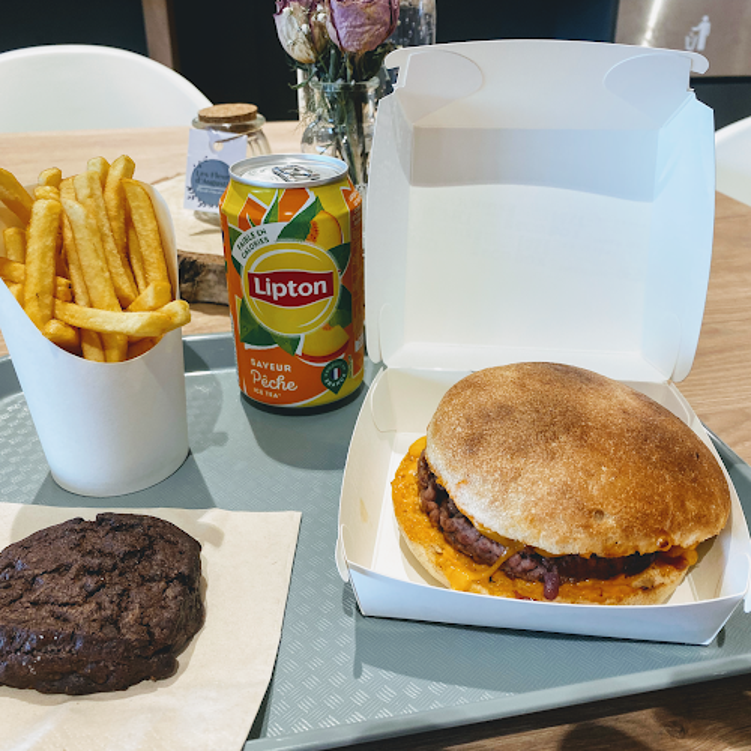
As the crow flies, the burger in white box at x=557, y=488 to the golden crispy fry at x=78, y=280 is 201 mm.
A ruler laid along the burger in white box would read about 124 mm.
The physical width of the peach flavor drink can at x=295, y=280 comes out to 59 mm.
